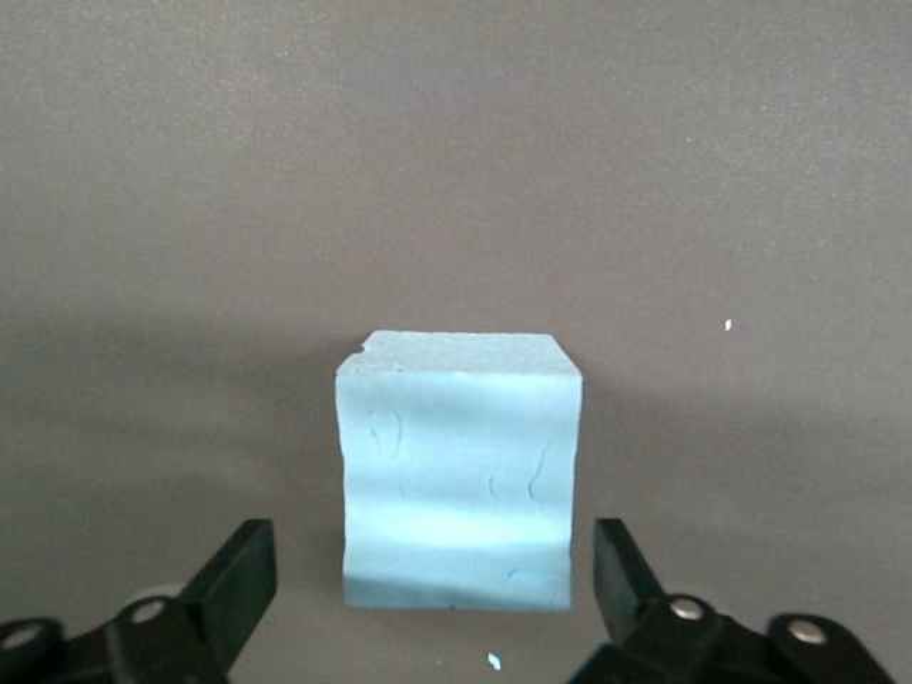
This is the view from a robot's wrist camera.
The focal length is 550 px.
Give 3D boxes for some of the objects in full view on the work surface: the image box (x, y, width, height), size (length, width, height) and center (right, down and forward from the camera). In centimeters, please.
1. light blue foam block: [336, 331, 245, 279]; [6.2, 5.8, 6.1]; [0.1, 3.2, 16.5] cm

